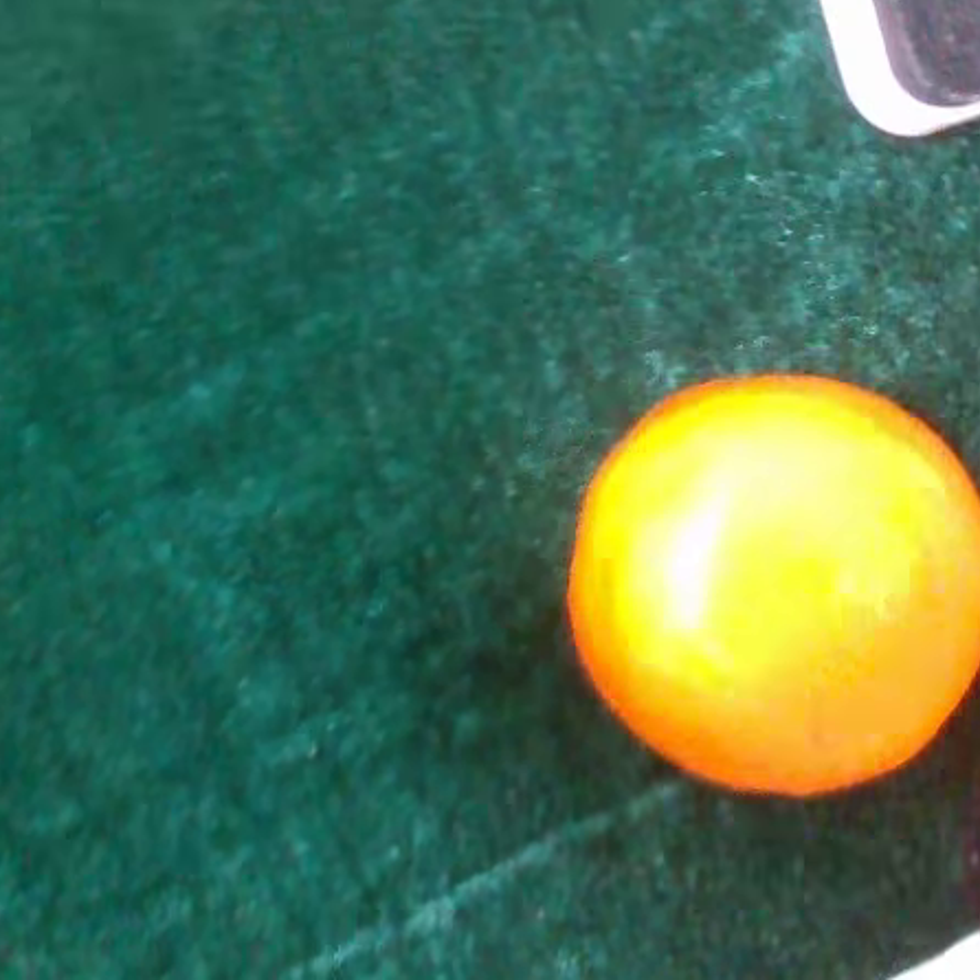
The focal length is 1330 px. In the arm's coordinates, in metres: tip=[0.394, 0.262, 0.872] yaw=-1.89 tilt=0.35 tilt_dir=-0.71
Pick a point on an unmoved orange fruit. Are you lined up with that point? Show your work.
Unmoved orange fruit: pixel (783, 581)
Going straight down, the gripper lands at: (309, 547)
Gap right in the picture ≈ 0.074 m
Gap up in the picture ≈ 0.001 m
Picture right, in the arm's axes = (cos(yaw), sin(yaw)) = (cos(-1.89), sin(-1.89)) = (-0.314, -0.949)
Picture up, in the arm's axes = (-sin(yaw), cos(yaw)) = (0.949, -0.314)
Move = gap right × picture right + gap up × picture up = 0.074 × (-0.314, -0.949) + 0.001 × (0.949, -0.314) = (-0.022, -0.071) m
Goal = tip + move = (0.394, 0.262) + (-0.022, -0.071) = (0.372, 0.191) m
Length of the move = √((-0.022)² + (-0.071)²) = 0.074 m
Lined up (within 0.02 m)? 0.074 ≥ 0.02, so no
